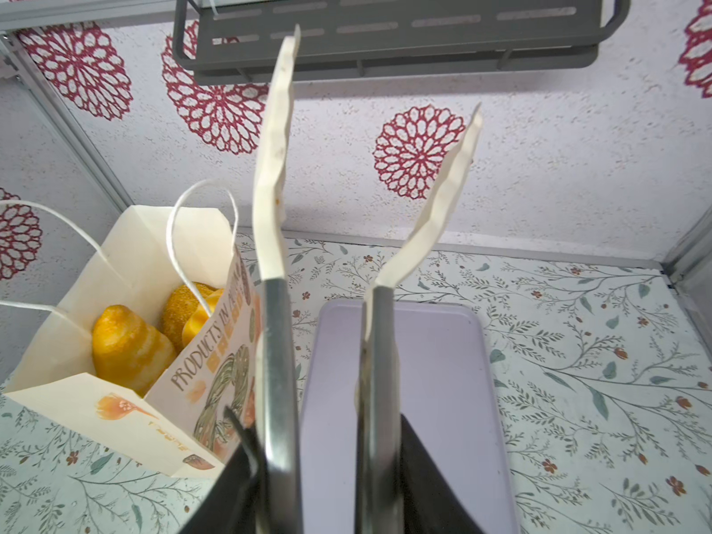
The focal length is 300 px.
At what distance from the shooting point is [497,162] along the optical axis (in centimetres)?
52.3

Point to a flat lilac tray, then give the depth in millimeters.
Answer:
(429, 370), 466 millimeters

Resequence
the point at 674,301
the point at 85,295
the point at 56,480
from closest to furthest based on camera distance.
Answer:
the point at 85,295, the point at 56,480, the point at 674,301

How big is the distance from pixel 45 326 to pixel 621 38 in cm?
67.3

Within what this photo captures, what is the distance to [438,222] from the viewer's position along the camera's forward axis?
10.5 cm

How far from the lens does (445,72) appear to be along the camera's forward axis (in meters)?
0.341

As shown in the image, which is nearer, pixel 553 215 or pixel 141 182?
pixel 553 215

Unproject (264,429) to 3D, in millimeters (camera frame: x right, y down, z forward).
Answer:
(-22, 36, 70)

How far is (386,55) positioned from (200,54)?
256mm

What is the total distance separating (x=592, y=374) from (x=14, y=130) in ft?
3.510

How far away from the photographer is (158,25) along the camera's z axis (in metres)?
0.441

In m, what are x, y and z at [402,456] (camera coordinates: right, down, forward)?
(0.011, 0.044, 0.077)

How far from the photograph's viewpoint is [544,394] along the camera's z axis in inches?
17.44

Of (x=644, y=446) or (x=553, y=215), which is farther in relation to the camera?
(x=553, y=215)

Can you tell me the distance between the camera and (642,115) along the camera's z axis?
44.1 centimetres

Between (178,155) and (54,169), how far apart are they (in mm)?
271

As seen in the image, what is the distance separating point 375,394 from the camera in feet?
0.251

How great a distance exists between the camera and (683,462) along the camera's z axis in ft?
1.276
